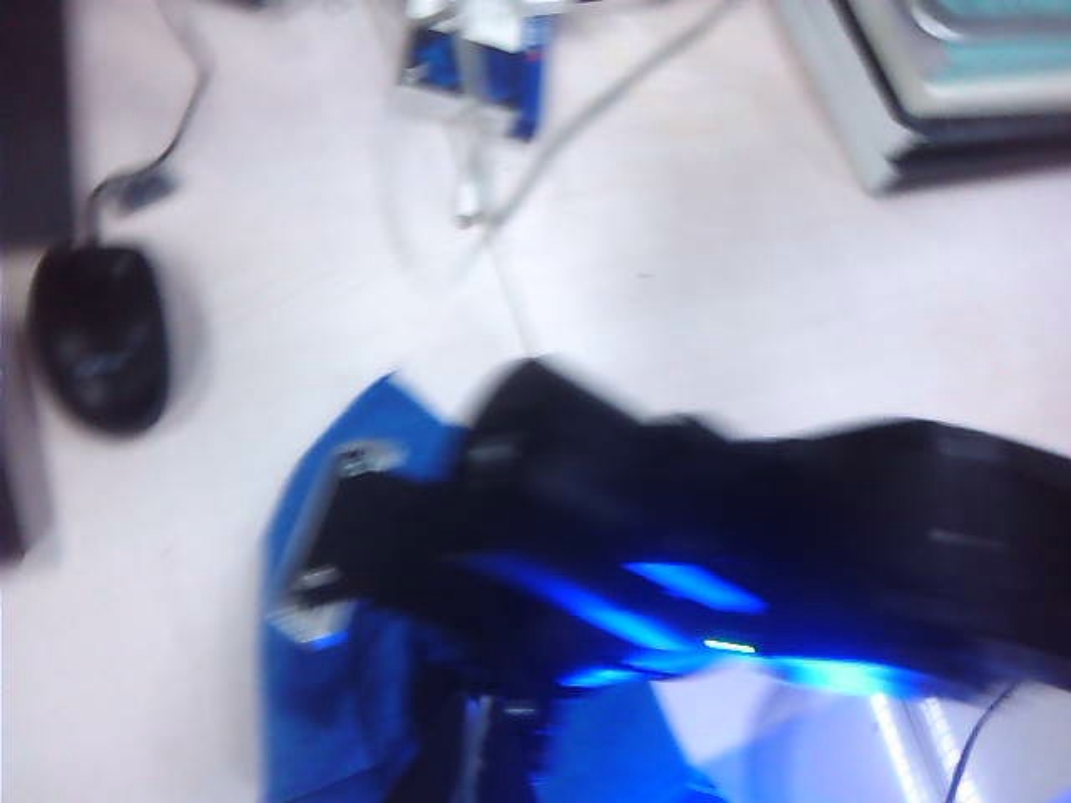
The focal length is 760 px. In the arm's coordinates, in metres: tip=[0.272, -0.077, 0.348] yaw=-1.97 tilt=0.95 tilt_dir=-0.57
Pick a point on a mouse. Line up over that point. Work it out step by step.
Mouse: pixel (102, 335)
Going straight down, the gripper lands at: (378, 736)
Offset right in the picture ≈ -0.153 m
Offset up in the picture ≈ 0.177 m
Picture right, in the arm's axes = (cos(yaw), sin(yaw)) = (cos(-1.97), sin(-1.97)) = (-0.389, -0.921)
Picture up, in the arm's axes = (-sin(yaw), cos(yaw)) = (0.921, -0.389)
Move = offset right × picture right + offset up × picture up = -0.153 × (-0.389, -0.921) + 0.177 × (0.921, -0.389) = (0.223, 0.072) m
New position = tip + move = (0.272, -0.077) + (0.223, 0.072) = (0.495, -0.005) m
Length of the move = √(0.223² + 0.072²) = 0.234 m
Lined up to begin with (within 0.02 m)? 0.234 ≥ 0.02, so no
